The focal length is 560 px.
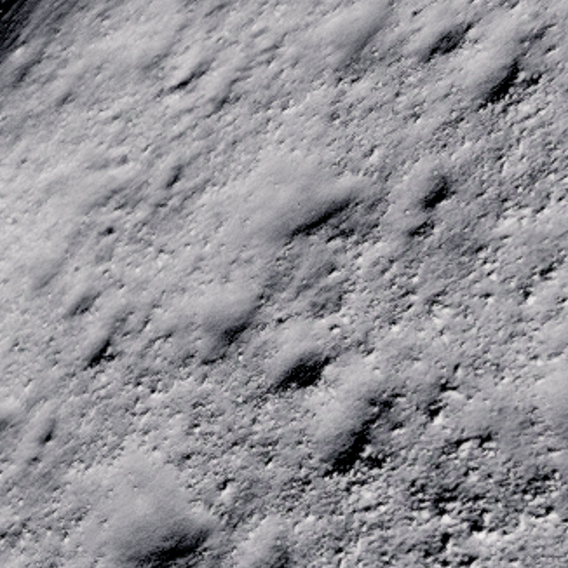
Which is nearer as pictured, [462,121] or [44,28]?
[462,121]

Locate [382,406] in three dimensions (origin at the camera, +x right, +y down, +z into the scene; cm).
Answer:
(94, 121, 526)

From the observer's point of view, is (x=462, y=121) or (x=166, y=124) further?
(x=166, y=124)

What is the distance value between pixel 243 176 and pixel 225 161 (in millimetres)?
507

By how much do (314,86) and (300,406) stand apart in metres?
4.40

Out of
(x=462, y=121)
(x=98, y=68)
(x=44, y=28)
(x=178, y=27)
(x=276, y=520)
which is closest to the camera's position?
(x=276, y=520)

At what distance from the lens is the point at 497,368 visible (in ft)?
16.1

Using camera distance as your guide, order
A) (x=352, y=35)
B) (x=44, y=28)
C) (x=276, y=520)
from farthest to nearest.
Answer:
(x=44, y=28) → (x=352, y=35) → (x=276, y=520)

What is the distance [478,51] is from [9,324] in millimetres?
7703

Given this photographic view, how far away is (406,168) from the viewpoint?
6470 mm

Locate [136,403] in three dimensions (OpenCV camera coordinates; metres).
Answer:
(-1.87, 1.54, 6.87)

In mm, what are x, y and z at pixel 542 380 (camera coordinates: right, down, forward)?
(2169, 841, 4669)

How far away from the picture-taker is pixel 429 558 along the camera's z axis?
4.37m

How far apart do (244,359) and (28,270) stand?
5022 mm

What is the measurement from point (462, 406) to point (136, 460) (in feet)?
12.6

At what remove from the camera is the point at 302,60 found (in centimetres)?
827

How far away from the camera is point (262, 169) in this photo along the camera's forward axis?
769 centimetres

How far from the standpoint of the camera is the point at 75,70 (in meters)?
11.5

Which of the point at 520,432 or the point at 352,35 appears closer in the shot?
the point at 520,432

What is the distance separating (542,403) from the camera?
4.58 metres

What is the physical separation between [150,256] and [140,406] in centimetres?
229

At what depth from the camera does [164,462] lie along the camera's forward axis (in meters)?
6.22

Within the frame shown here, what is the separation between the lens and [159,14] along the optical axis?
10895 mm
